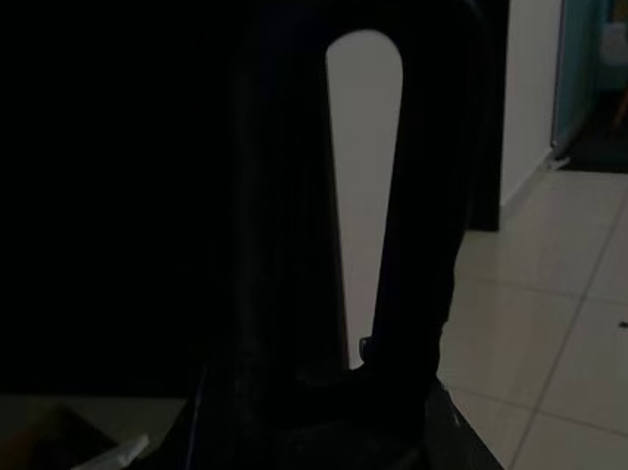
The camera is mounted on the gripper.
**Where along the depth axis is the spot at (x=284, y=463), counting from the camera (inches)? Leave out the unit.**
2.7

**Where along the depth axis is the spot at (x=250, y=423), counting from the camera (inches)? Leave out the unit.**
2.7

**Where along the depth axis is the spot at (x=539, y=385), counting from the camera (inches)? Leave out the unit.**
51.4

